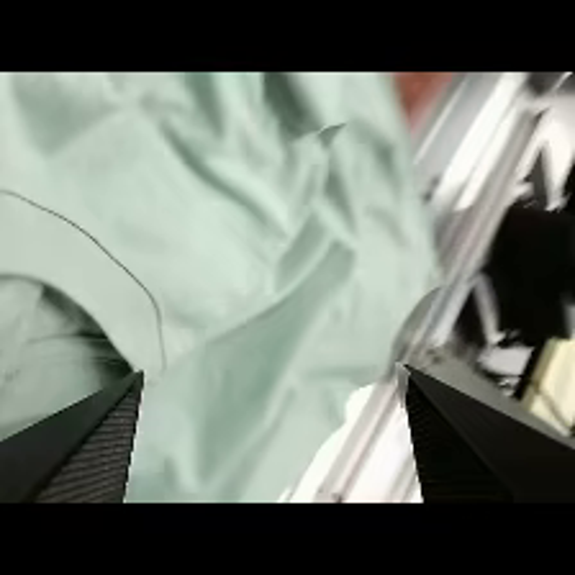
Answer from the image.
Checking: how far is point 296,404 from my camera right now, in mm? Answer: about 404 millimeters
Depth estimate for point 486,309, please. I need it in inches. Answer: about 23.9 inches
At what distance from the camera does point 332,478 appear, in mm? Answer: about 472 millimeters
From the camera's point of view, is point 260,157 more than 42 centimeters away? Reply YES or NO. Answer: NO
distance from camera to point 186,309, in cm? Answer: about 30.4 centimeters
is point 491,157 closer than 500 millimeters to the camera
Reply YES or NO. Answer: NO
